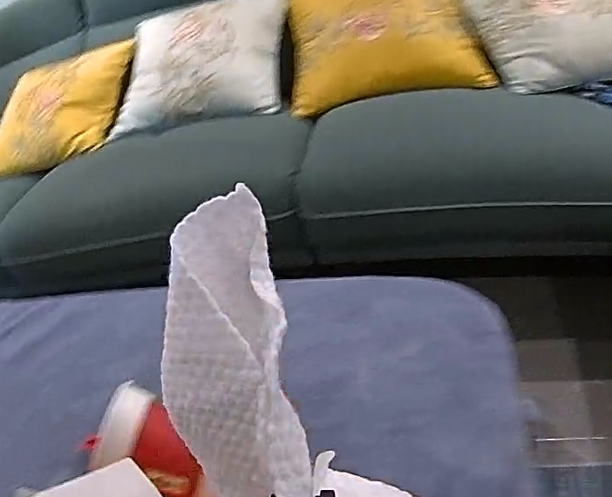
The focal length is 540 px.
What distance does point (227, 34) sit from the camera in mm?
1238

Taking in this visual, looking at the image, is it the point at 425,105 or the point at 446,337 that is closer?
the point at 446,337

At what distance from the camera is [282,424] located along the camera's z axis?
0.117 meters

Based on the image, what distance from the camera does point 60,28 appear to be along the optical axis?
152.2 cm

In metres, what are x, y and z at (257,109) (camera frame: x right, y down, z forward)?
(-0.106, -0.316, 1.189)

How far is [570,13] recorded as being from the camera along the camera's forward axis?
1.015 meters

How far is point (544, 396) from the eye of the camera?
2.889 feet

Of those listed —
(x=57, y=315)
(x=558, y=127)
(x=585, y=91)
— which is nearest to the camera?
(x=57, y=315)

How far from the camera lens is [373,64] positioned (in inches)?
44.09

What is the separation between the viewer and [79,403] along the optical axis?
0.443 meters

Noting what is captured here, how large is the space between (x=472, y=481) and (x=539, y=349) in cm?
75.7

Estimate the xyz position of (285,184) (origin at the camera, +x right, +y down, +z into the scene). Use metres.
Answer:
(-0.036, -0.116, 0.971)

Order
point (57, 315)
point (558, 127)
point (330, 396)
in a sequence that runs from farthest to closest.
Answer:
1. point (558, 127)
2. point (57, 315)
3. point (330, 396)

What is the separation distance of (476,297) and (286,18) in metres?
1.074

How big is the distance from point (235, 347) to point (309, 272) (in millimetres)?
971

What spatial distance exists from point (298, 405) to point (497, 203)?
624mm

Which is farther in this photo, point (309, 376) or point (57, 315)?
point (57, 315)

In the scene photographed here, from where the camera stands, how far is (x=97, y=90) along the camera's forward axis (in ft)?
4.388

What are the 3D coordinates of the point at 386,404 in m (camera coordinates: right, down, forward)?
(0.060, 0.113, 0.383)

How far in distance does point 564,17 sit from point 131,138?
101.4cm

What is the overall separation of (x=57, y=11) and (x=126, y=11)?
0.263 m

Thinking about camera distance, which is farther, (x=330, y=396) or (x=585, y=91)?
(x=585, y=91)

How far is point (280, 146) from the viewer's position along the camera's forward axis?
1047mm
